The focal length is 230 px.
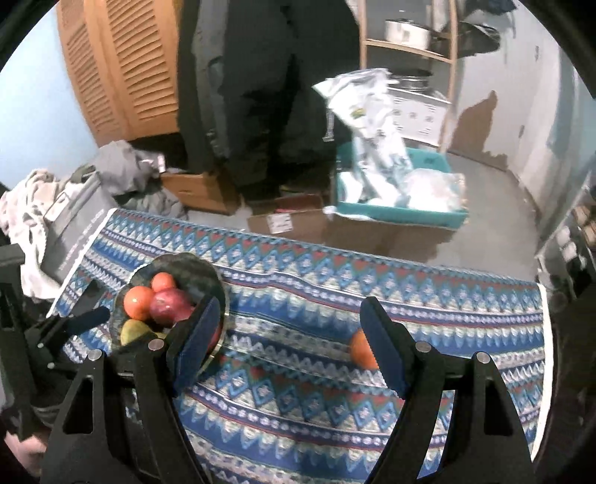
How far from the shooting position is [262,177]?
622 millimetres

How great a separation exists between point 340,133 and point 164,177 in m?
0.77

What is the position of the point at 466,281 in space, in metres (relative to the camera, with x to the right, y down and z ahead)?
(0.310, 0.070, 0.308)

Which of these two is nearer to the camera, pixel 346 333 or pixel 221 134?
pixel 346 333

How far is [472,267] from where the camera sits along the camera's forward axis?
2.344 ft

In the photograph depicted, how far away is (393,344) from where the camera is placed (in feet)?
0.24

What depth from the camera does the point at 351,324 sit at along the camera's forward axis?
315 mm

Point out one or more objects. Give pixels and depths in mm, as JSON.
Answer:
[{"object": "dark scalloped fruit bowl", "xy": [212, 277], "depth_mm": 358}]

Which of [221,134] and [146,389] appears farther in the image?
[221,134]

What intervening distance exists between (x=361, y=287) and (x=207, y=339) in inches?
11.53

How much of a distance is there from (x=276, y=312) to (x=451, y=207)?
47.6cm

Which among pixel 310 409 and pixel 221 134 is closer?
pixel 310 409

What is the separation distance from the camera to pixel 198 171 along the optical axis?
2.173ft

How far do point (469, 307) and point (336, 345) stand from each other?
24.3 centimetres

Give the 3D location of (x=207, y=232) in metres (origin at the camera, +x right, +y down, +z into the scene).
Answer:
(-0.160, -0.016, 0.436)

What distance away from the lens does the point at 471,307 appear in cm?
29.0

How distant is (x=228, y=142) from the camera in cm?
54.7

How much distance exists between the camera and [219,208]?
3.103 ft
